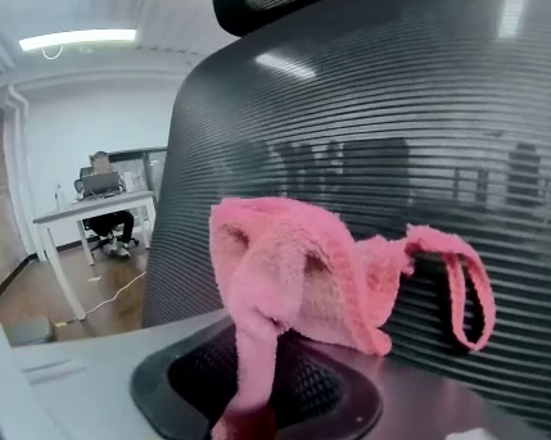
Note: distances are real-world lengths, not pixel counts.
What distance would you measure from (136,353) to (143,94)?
12.335 ft

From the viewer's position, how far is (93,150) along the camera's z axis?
6.926 feet

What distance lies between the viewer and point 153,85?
2.455 metres

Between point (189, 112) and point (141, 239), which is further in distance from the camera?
point (141, 239)

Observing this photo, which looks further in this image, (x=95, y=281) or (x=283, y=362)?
(x=95, y=281)

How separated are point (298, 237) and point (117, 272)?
2.172 m

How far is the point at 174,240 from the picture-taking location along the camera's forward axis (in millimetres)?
194

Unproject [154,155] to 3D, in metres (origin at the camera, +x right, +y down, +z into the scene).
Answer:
(-2.082, -1.120, 2.909)

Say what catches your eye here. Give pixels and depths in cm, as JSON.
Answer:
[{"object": "pink fluffy cloth", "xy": [293, 259], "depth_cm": 7.8}]

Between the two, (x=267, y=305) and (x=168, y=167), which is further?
(x=168, y=167)

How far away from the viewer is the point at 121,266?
164.2 cm

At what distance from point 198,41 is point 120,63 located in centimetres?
121.2

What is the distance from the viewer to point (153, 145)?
108.82 inches

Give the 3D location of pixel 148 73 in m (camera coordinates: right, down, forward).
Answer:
(-1.760, -2.077, 2.005)

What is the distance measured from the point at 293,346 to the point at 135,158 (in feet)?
12.096

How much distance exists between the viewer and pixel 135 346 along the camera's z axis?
0.049 m

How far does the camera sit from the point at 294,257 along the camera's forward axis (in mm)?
78

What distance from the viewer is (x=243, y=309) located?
7.8cm
